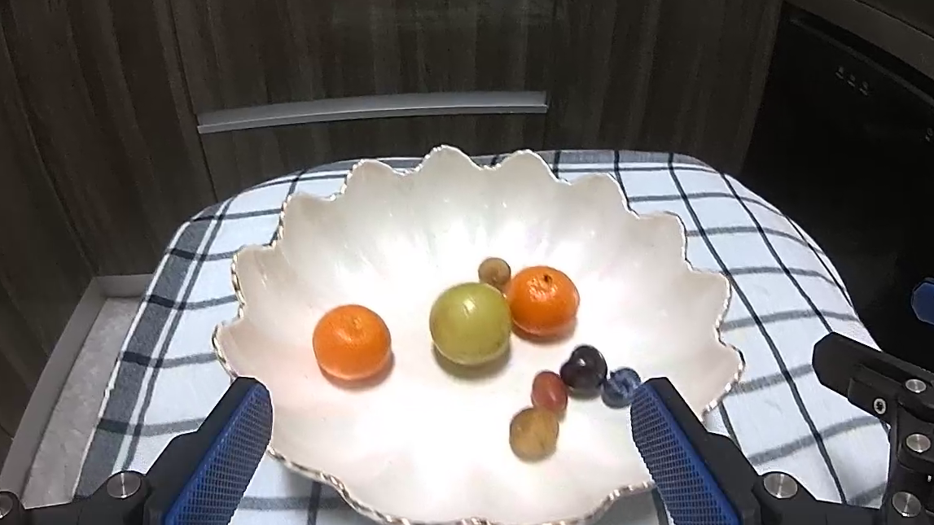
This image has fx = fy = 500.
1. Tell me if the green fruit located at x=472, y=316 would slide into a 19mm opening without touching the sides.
no
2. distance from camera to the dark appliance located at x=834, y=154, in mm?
Maybe 574mm.
